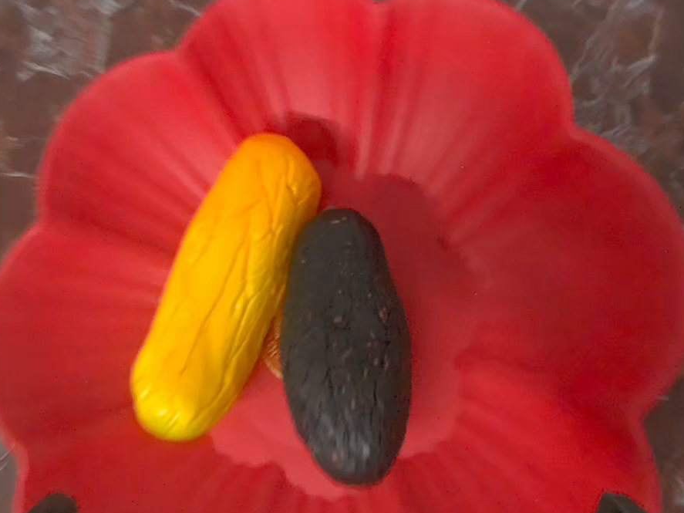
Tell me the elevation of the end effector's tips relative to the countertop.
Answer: 128 mm
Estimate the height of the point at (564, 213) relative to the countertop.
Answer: 40 mm
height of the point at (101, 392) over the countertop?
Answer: 27 mm
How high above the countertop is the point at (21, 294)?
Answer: 48 mm
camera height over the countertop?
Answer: 229 mm
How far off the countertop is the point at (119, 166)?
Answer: 38 mm
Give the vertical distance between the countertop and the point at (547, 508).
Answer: 32 mm
